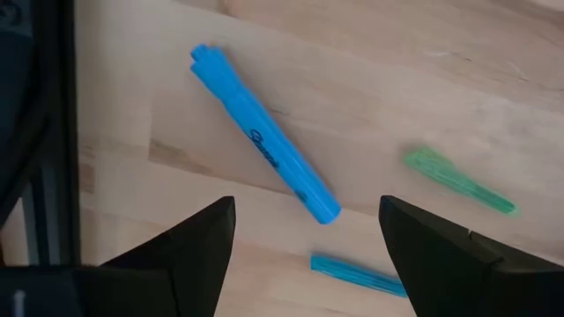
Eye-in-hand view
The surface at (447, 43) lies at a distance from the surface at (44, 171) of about twenty-three centimetres.
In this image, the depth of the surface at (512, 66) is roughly fifteen centimetres.
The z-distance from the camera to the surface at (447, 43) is fifteen centimetres.
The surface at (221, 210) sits nine centimetres from the camera.
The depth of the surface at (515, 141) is seventeen centimetres.
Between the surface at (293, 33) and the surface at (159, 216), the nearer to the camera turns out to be the surface at (293, 33).
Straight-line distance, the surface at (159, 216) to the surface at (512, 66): twenty-three centimetres.
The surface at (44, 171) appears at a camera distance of sixteen centimetres.
